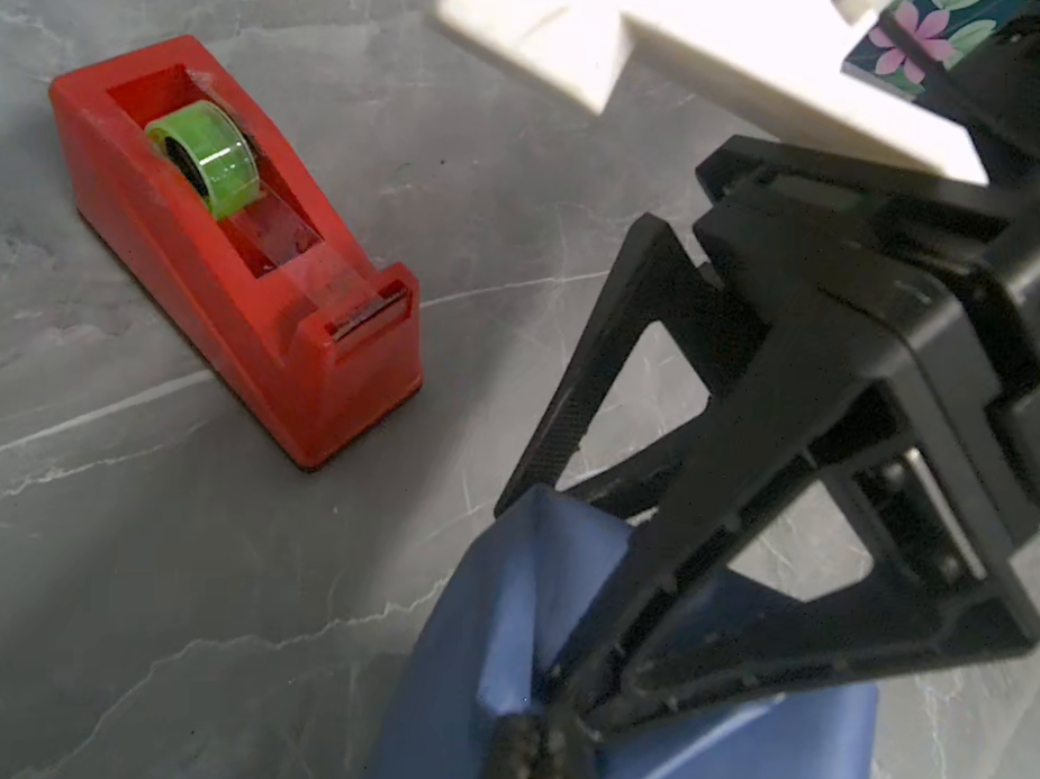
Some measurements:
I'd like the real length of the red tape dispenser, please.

It comes to about 16.0 cm.

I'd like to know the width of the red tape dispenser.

Probably around 7.2 cm.

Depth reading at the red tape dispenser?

26.2 cm or so.

